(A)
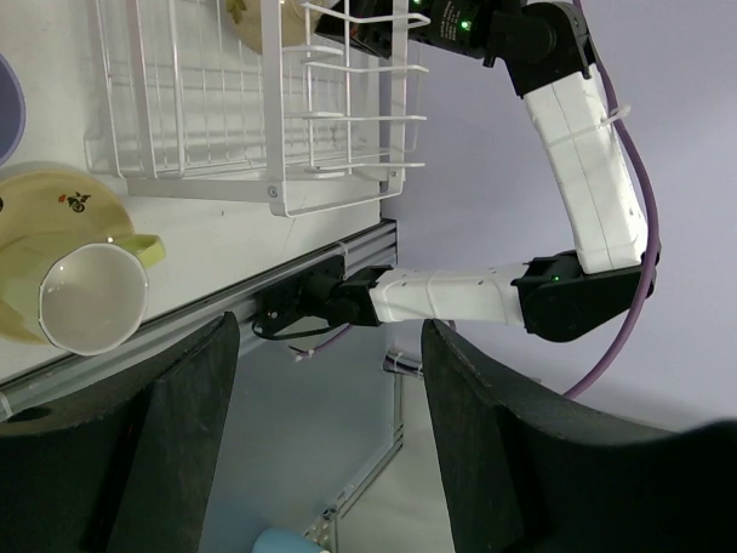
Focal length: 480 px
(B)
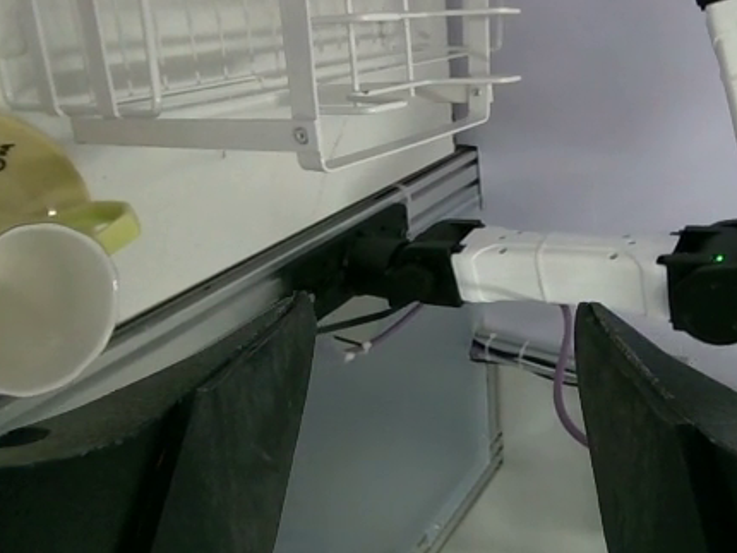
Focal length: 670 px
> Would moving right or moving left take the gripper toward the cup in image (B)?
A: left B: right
A
